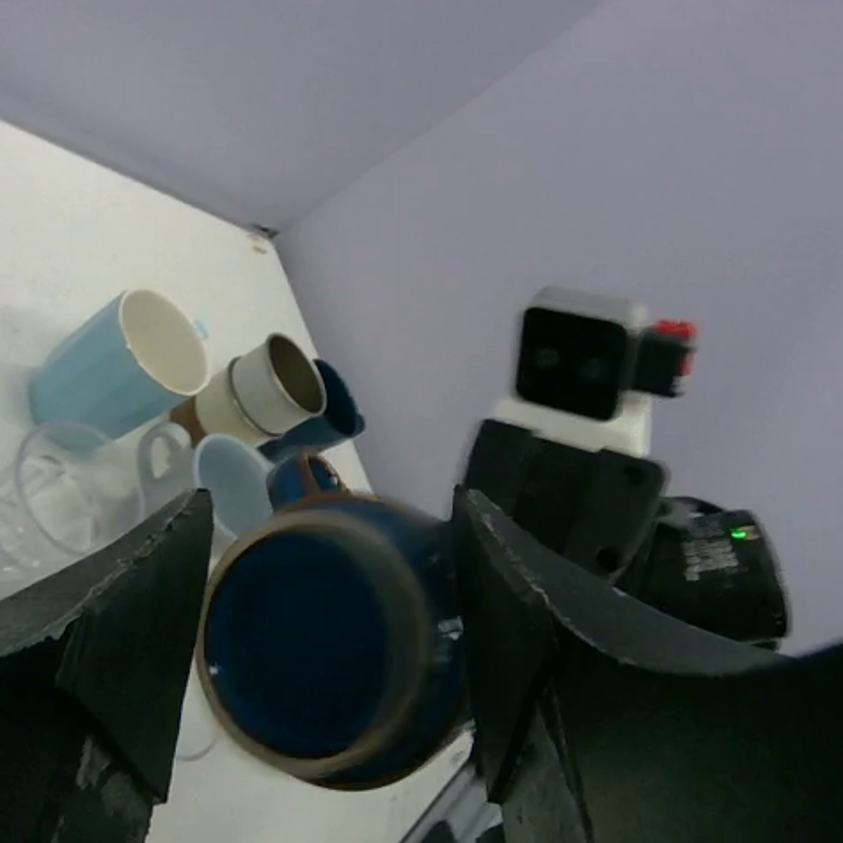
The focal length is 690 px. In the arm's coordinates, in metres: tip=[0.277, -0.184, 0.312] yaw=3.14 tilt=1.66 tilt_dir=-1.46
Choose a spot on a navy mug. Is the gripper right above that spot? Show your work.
Navy mug: at (330, 646)
Going straight down, the gripper lands at: (326, 536)
Offset right in the image: about -0.001 m
Offset up in the image: about -0.029 m
Image right, in the arm's axes = (cos(yaw), sin(yaw)) = (cos(3.14), sin(3.14)) = (-1.000, 0.002)
Image up, in the arm's axes = (-sin(yaw), cos(yaw)) = (-0.002, -1.000)
Move = offset right * image right + offset up * image up = -0.001 * (-1.000, 0.002) + (-0.029) * (-0.002, -1.000) = (0.001, 0.029) m
New position = tip + move = (0.277, -0.184) + (0.001, 0.029) = (0.278, -0.155) m
Length of the move = sqrt(0.001^2 + 0.029^2) = 0.029 m
Lined up (within 0.02 m)? 0.029 >= 0.02, so no
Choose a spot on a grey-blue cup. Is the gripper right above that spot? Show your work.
Grey-blue cup: at (133, 362)
Going straight down, the gripper lands at: (326, 536)
Offset right in the image: about 0.028 m (measured parallel to the ground, though from here the point appears left of the landing spot)
Offset up in the image: about 0.259 m
Image right, in the arm's axes = (cos(yaw), sin(yaw)) = (cos(3.14), sin(3.14)) = (-1.000, 0.002)
Image up, in the arm's axes = (-sin(yaw), cos(yaw)) = (-0.002, -1.000)
Move = offset right * image right + offset up * image up = 0.028 * (-1.000, 0.002) + 0.259 * (-0.002, -1.000) = (-0.029, -0.259) m
New position = tip + move = (0.277, -0.184) + (-0.029, -0.259) = (0.248, -0.443) m
Length of the move = sqrt((-0.029)^2 + (-0.259)^2) = 0.261 m
Lined up (within 0.02 m)? 0.261 >= 0.02, so no
